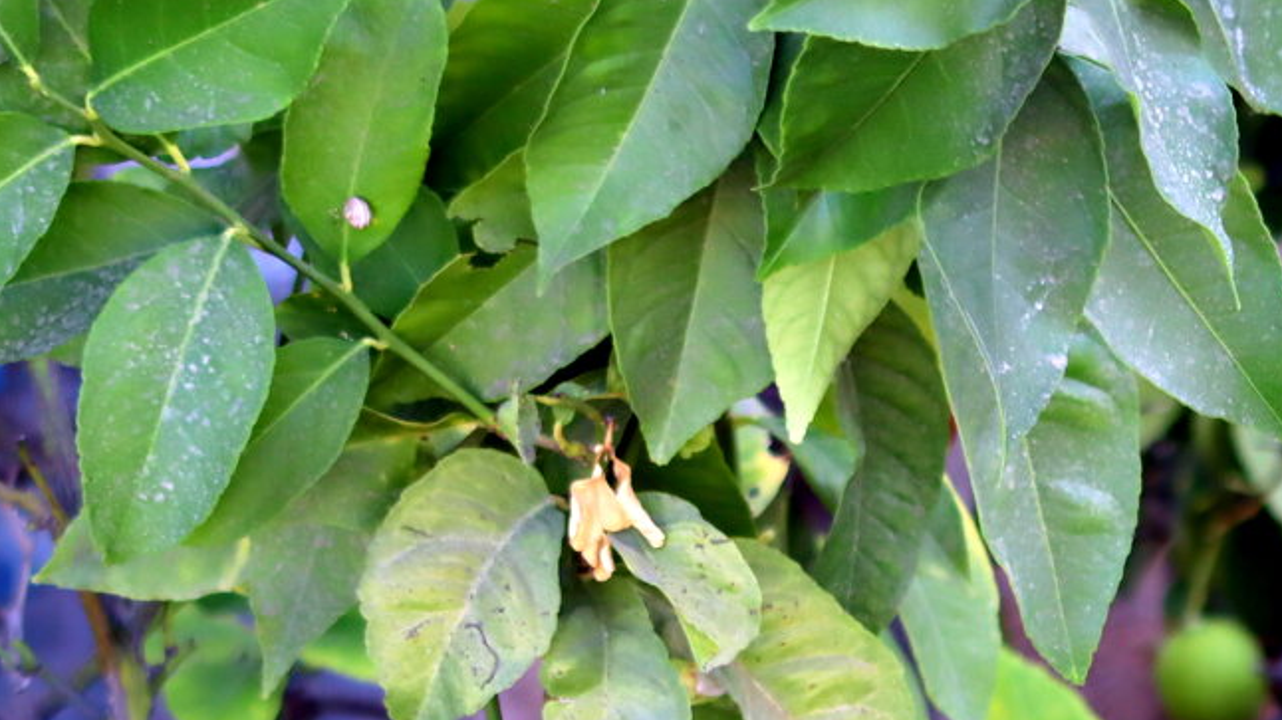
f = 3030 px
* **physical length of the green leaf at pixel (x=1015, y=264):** 10.2 centimetres
